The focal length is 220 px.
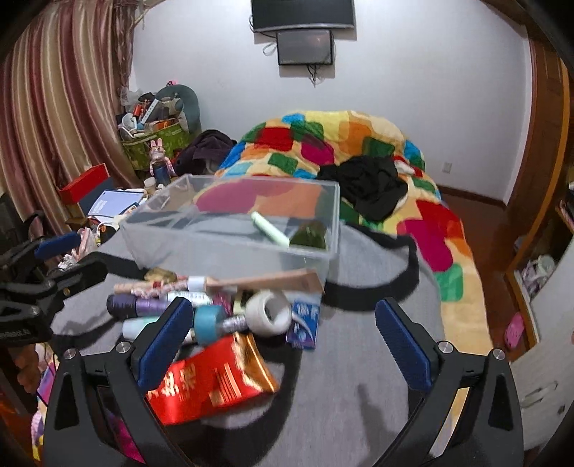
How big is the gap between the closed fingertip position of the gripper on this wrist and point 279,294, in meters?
0.07

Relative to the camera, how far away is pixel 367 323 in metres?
0.20

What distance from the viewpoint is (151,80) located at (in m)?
1.47

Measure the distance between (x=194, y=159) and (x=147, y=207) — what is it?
2.632 ft

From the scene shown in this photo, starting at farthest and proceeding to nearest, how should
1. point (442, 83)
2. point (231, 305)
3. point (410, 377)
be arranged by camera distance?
point (442, 83) → point (231, 305) → point (410, 377)

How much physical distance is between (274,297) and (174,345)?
0.11 metres

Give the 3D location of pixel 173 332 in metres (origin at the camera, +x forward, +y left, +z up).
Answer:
(0.083, 0.048, -0.041)

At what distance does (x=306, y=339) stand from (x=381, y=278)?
0.414 feet

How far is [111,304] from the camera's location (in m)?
0.18

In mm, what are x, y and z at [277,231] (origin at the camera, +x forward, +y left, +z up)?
(307, 7, 10)

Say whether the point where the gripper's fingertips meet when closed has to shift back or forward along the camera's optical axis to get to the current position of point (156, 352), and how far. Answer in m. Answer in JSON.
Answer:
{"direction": "back", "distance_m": 0.064}

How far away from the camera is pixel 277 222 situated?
35.7 centimetres

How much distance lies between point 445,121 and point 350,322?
191.9 cm

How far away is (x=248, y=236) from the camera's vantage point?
32.6 centimetres

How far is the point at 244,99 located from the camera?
1.55m

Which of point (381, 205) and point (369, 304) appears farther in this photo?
point (381, 205)

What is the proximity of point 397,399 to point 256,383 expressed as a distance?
0.12m

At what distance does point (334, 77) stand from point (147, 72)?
176.9cm

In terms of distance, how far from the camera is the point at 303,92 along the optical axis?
1.44 metres

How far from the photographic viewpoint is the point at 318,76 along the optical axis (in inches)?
51.97

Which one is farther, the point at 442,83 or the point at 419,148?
the point at 419,148

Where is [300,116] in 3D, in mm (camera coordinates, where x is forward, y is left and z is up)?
(871, -82, 536)

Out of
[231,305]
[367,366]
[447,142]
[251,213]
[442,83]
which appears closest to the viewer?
[367,366]

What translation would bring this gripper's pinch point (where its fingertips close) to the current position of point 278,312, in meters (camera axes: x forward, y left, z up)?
(0.060, 0.005, -0.029)

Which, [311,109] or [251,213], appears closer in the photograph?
[251,213]

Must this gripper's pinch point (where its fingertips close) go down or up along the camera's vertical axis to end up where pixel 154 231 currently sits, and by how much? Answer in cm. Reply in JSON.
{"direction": "up", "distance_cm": 4.4}

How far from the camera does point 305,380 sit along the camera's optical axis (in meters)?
0.16
